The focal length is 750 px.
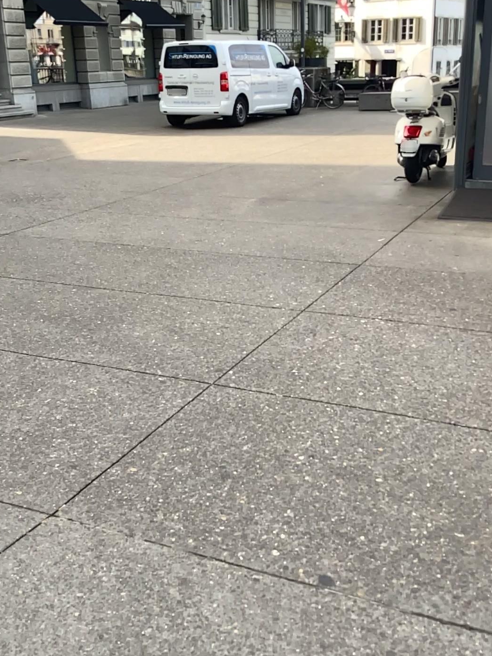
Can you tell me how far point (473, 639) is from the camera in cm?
193

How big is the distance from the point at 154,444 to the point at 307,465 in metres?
0.61

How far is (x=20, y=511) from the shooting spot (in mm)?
2568

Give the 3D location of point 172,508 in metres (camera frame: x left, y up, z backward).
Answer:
(0.24, -0.60, -2.55)

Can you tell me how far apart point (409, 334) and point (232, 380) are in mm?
1035

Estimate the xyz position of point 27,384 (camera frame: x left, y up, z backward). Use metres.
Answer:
(1.02, -0.26, -3.56)

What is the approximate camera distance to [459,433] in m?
2.91

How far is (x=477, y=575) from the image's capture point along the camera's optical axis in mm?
2155

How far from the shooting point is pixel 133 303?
179 inches

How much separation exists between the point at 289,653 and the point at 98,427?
1.46m

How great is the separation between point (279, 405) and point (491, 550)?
1191 millimetres

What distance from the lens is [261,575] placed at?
2.21 m

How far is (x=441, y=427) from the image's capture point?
298 cm

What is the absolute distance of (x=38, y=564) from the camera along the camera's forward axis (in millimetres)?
2288

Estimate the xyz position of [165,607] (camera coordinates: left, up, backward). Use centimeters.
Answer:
(22, -76, -210)

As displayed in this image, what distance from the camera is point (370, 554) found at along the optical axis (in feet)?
7.46
